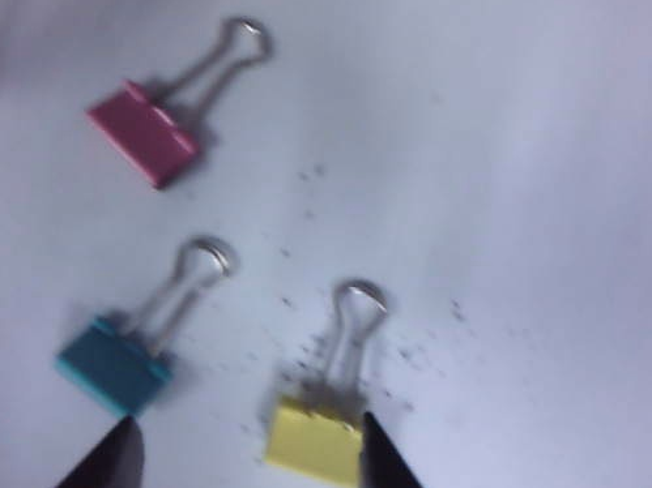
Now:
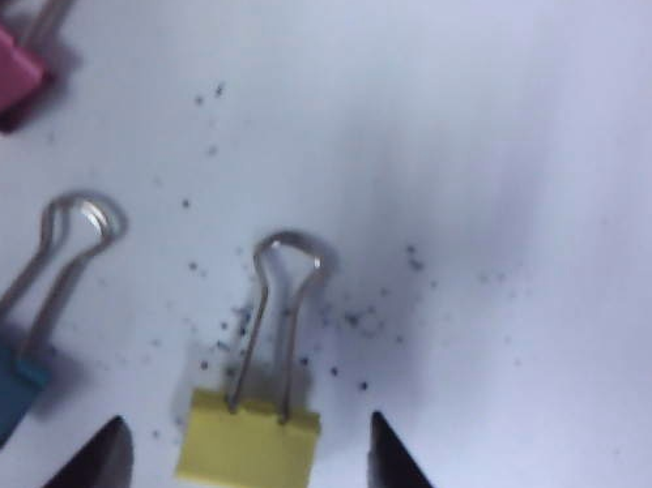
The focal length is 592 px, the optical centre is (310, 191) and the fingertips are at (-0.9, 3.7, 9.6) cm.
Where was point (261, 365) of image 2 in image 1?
[333, 383]
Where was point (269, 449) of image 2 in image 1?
[335, 447]
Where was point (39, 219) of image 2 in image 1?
[175, 254]
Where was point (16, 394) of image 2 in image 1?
[147, 387]
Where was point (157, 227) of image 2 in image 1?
[261, 268]
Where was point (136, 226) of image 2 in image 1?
[246, 266]
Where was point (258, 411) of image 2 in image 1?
[327, 417]
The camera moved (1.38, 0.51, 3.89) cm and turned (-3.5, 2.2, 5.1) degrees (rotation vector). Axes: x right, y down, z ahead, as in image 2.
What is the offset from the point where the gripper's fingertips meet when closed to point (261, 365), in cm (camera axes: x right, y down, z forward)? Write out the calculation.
In image 1: (333, 383)
Lens distortion: small
With the camera's turn undone = (333, 383) rotated by (3.5, -2.2, -5.1) degrees = (325, 342)
Shift in x = 325 - 261 = 64 px
Pixels from centre = 325 - 310 = 15 px
Depth = (focal length * move right - pixels from centre * move ahead) / shift = (592 * 1.38 - 15 * 3.89) / 64 = (816.96 - 58.35) / 64 = 758.61 / 64 = 11.9 cm
Right of the camera = (x - centre x) * depth / focal length = (261 - 310) * 11.9 / 592 = -1.0 cm
Down from the camera = (y - centre y) * depth / focal length = (365 - 191) * 11.9 / 592 = 3.5 cm
Offset = (right, down, depth) - fingertips = (-1.0, 3.5, 11.9) - (-0.9, 3.7, 9.6) = (-0.1, -0.2, 2.3) cm
Between the fingers? no
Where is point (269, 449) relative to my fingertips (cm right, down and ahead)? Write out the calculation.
In image 1: (335, 447)
Lens distortion: small
With the camera's turn undone = (335, 447) rotated by (3.5, -2.2, -5.1) degrees = (332, 403)
Shift in x = 332 - 269 = 63 px
Pixels from centre = 332 - 310 = 22 px
Depth = (focal length * move right - pixels from centre * move ahead) / shift = (592 * 1.38 - 22 * 3.89) / 63 = (816.96 - 85.58) / 63 = 731.38 / 63 = 11.6 cm
Right of the camera = (x - centre x) * depth / focal length = (269 - 310) * 11.6 / 592 = -0.8 cm
Down from the camera = (y - centre y) * depth / focal length = (449 - 191) * 11.6 / 592 = 5.1 cm
Offset = (right, down, depth) - fingertips = (-0.8, 5.1, 11.6) - (-0.9, 3.7, 9.6) = (0.1, 1.4, 2.0) cm
Between the fingers? no
